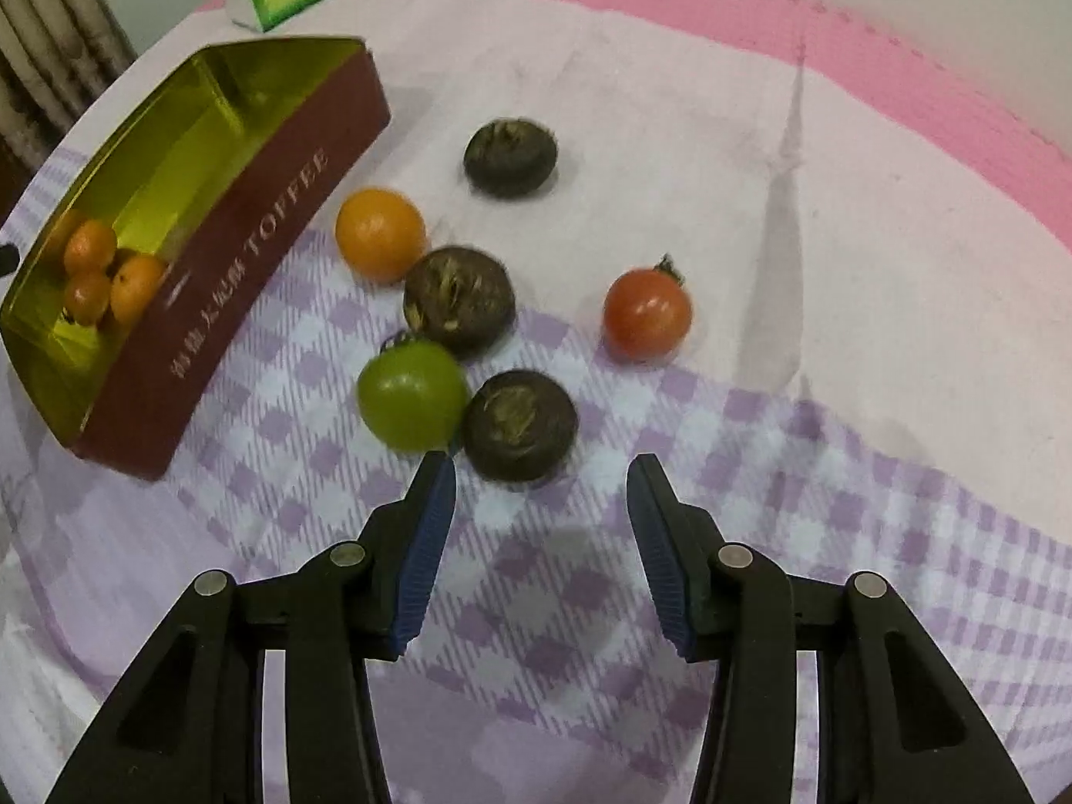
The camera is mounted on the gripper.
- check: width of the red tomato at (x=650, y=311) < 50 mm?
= yes
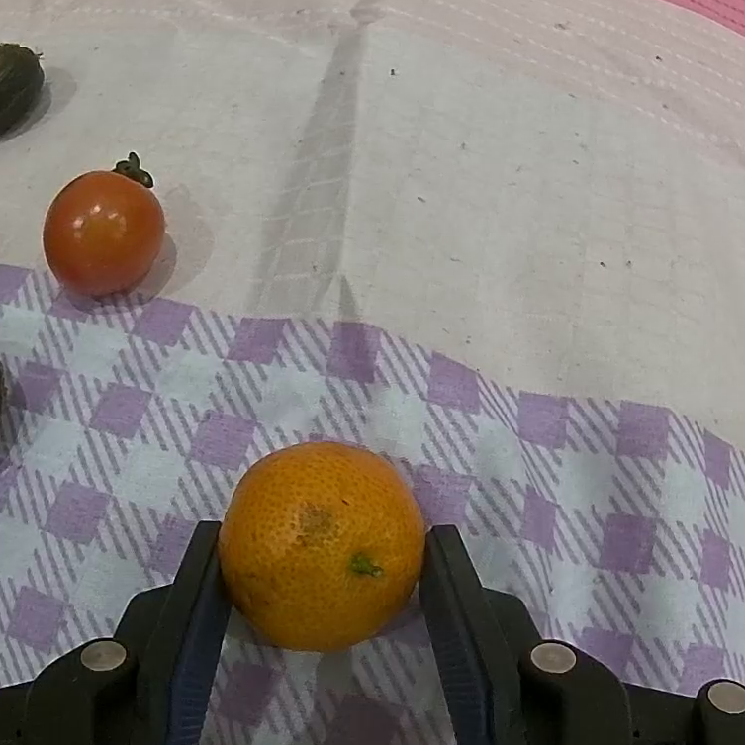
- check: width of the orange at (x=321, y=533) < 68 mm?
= yes
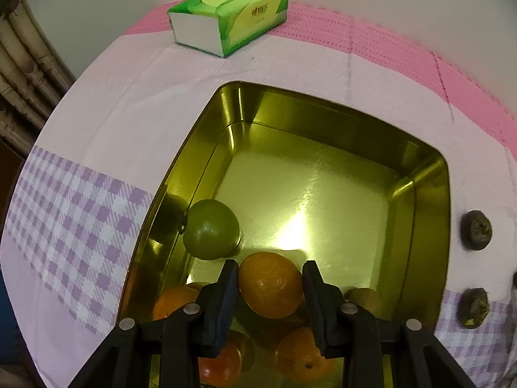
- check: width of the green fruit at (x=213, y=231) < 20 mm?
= no
